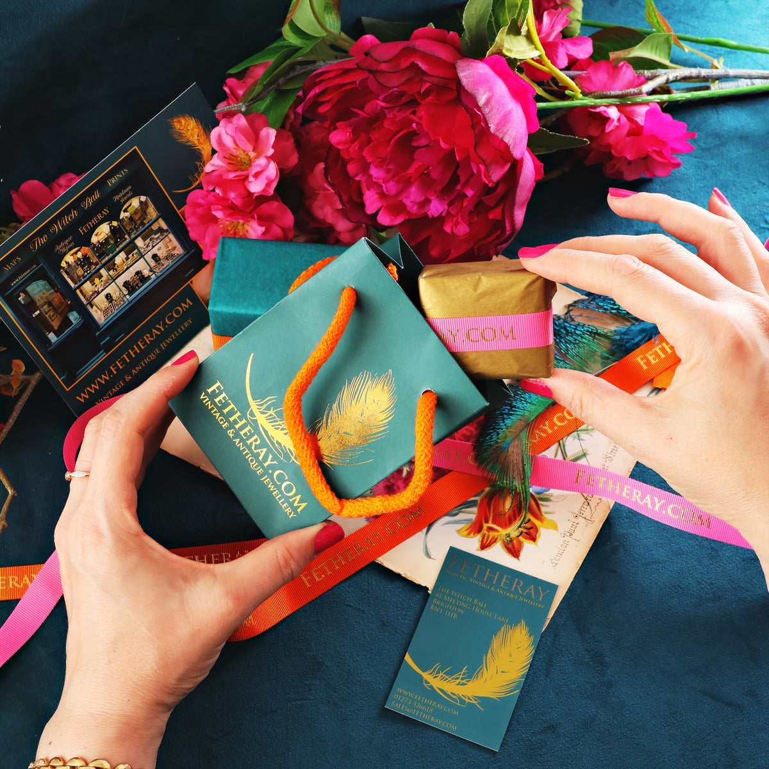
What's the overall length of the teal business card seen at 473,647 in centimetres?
8.3 cm end to end.

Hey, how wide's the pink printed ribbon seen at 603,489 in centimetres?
My estimate is 1.3 cm.

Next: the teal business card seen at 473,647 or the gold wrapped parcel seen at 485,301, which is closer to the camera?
The gold wrapped parcel.

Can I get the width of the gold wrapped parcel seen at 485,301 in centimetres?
My estimate is 5.9 cm.

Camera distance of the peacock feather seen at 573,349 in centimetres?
Roughly 43.0 cm.

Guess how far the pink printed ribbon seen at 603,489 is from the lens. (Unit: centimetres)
That's 42.1 cm.

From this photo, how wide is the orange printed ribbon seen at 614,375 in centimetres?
Looks like 1.5 cm.

